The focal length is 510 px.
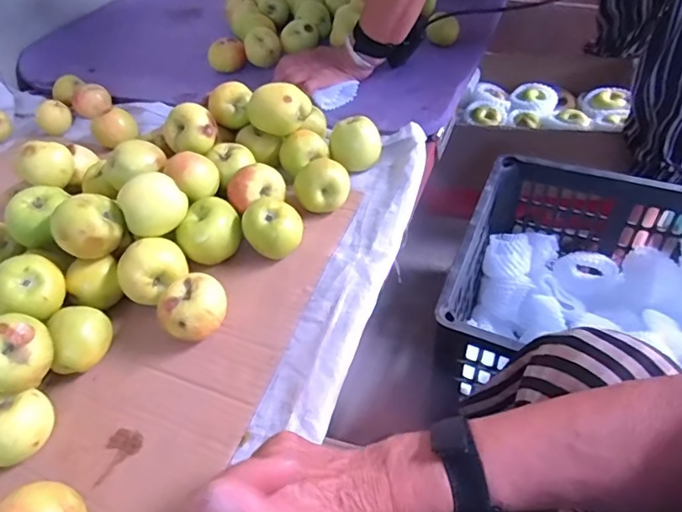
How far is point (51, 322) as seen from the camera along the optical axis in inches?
18.24

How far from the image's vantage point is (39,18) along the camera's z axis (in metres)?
0.908

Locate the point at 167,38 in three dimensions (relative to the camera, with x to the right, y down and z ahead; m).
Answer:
(-0.349, -0.438, 0.988)

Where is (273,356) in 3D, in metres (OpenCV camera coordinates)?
(-0.063, 0.092, 0.477)

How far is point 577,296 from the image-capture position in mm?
836

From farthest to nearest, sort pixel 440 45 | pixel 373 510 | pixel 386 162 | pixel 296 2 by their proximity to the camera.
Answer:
1. pixel 296 2
2. pixel 440 45
3. pixel 386 162
4. pixel 373 510

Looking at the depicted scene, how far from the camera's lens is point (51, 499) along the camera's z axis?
0.357 m

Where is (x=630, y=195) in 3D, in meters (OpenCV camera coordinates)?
(0.419, -0.089, 0.760)

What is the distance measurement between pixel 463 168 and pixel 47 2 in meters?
0.854

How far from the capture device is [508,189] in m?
0.824

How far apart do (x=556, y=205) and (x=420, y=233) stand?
316 millimetres

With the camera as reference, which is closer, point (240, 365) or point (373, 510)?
point (373, 510)

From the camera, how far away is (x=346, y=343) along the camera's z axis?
469mm

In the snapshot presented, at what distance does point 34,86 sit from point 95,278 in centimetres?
58.3

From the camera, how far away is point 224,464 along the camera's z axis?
0.421 metres

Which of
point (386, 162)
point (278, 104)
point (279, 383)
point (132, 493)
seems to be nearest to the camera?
point (132, 493)

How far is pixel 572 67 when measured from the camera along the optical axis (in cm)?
109.0

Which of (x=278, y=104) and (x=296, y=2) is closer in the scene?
(x=278, y=104)

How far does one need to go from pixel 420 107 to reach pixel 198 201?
330 mm

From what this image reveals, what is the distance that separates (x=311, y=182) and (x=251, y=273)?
12.2 cm

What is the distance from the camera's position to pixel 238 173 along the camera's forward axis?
1.835 ft

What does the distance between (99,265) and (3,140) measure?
1.425 ft
